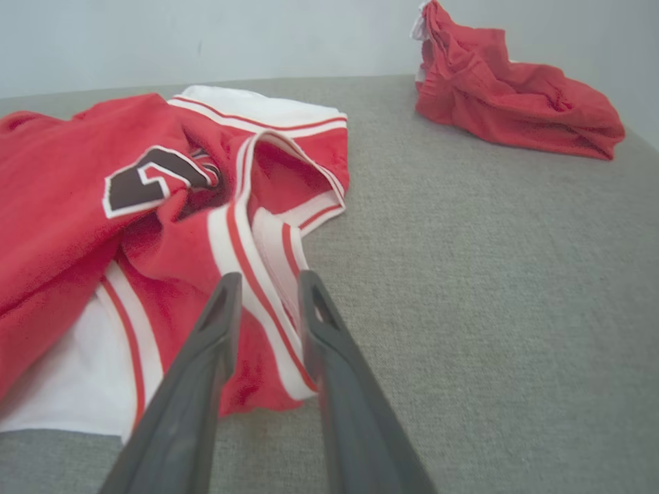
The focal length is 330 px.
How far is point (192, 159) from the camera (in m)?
0.186
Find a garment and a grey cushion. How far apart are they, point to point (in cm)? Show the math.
Garment: at (514, 101), depth: about 23.5 cm
Grey cushion: at (517, 263), depth: about 18.5 cm
Offset across the image: about 12.2 cm
Depth offset = 23.5 - 18.5 = 5.0 cm
Total distance = sqrt(offset across the image^2 + depth offset^2) = sqrt(12.2^2 + 5.0^2) = 13.2 cm
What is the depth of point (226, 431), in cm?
14.0
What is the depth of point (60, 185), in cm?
17.0
